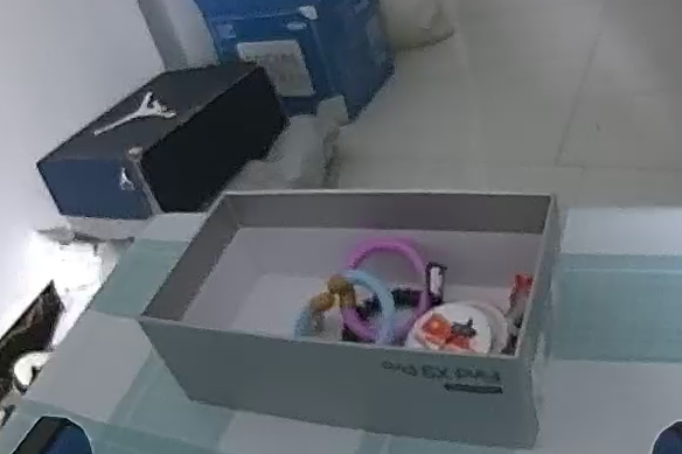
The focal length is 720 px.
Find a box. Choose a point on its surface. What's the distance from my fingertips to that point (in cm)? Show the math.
Where the fingertips would meet: at (380, 420), depth ≈ 12.9 cm
Box: at (357, 371), depth ≈ 28.6 cm
Forward = object depth − fingertip depth = 28.6 − 12.9 = 15.7 cm
Right of the fingertips ≈ -0.8 cm
Down from the fingertips ≈ 2.4 cm
Total distance = √(forward² + right² + down²) = √(15.7² + (-0.8)² + 2.4²) = 15.9 cm
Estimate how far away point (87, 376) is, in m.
0.389
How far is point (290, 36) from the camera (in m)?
1.341
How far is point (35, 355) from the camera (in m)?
1.001
